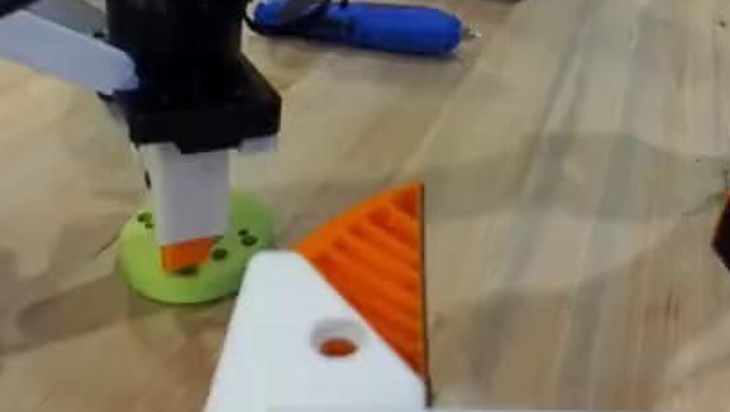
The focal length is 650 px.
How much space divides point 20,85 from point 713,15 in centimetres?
74.4

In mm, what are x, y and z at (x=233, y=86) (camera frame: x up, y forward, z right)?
(52, 288, -57)

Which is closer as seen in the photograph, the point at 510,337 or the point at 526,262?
the point at 510,337

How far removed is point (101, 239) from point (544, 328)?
0.280 m

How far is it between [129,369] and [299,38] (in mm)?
414

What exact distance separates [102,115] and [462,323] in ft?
1.150

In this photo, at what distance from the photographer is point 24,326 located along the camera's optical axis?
0.372 meters

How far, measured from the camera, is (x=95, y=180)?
479mm

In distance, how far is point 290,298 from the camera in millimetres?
144

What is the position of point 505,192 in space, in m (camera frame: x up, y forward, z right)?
(0.010, 0.469, 0.103)

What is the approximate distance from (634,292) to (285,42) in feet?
1.404

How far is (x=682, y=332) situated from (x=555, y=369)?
0.084m

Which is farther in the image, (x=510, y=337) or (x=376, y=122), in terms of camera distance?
(x=376, y=122)

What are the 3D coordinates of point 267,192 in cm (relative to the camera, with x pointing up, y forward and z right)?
(1.0, 46.8, -6.8)

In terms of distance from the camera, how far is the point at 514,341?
0.362 meters

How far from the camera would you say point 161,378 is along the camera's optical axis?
1.131 feet

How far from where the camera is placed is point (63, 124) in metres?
0.538

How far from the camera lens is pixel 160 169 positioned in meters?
0.293

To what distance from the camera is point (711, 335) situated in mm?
363

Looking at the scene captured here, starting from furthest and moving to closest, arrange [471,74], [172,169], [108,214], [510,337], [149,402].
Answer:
[471,74], [108,214], [510,337], [149,402], [172,169]

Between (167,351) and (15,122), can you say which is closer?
(167,351)

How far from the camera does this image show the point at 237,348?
132 mm

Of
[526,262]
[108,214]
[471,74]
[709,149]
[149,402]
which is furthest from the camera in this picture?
[471,74]
